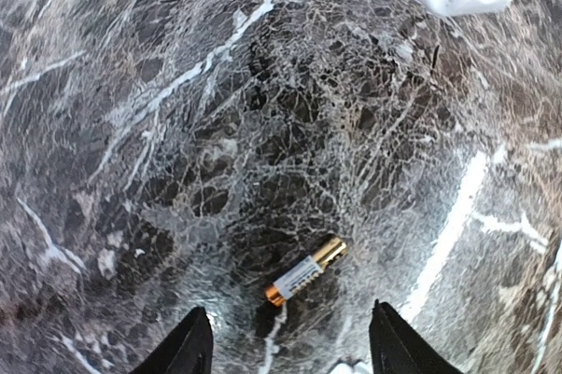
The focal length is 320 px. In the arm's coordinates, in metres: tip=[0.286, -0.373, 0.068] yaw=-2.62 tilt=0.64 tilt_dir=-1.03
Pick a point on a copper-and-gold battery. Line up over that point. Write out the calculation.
Copper-and-gold battery: pixel (314, 264)
Going straight down, the gripper lands at: (292, 291)
Offset right in the image ≈ 0.010 m
Offset up in the image ≈ 0.014 m
Image right, in the arm's axes = (cos(yaw), sin(yaw)) = (cos(-2.62), sin(-2.62)) = (-0.867, -0.498)
Image up, in the arm's axes = (-sin(yaw), cos(yaw)) = (0.498, -0.867)
Move = offset right · image right + offset up · image up = 0.010 · (-0.867, -0.498) + 0.014 · (0.498, -0.867) = (-0.002, -0.017) m
New position = tip + move = (0.286, -0.373) + (-0.002, -0.017) = (0.284, -0.390) m
Length of the move = √((-0.002)² + (-0.017)²) = 0.017 m
Lined up before the move (within 0.02 m)? 0.017 < 0.02, so yes
